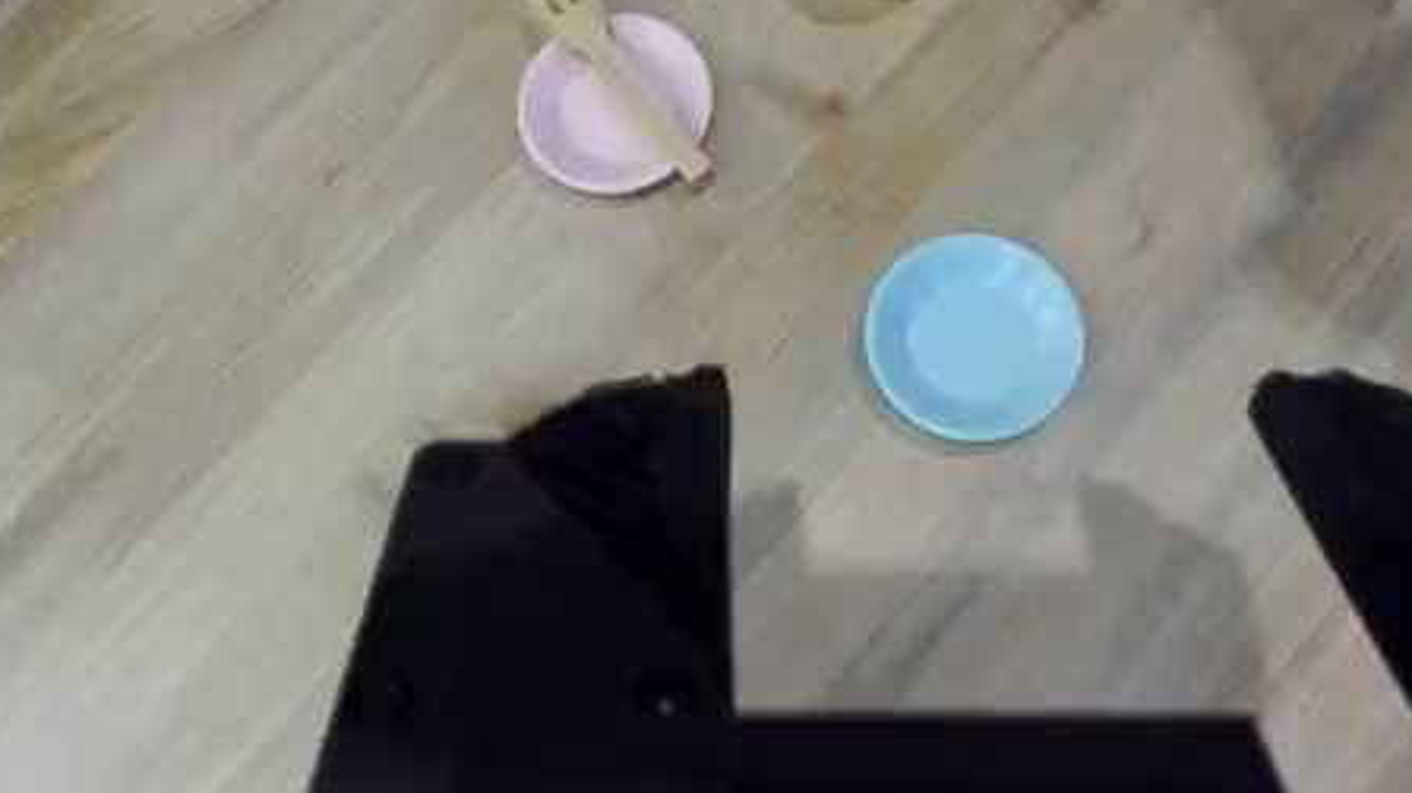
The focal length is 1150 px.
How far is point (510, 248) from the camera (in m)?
0.459
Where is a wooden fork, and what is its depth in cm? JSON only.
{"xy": [563, 1], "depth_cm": 46.9}
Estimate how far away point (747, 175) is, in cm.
46.0
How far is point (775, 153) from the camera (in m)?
0.461
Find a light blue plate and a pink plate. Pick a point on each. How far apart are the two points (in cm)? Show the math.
Light blue plate: at (977, 326), depth ≈ 42.9 cm
Pink plate: at (585, 143), depth ≈ 46.7 cm
Gap in the image plane ≈ 16.8 cm
Depth gap = 46.7 - 42.9 = 3.8 cm
Straight-line distance = √(gap in the image plane² + depth gap²) = √(16.8² + 3.8²) = 17.2 cm
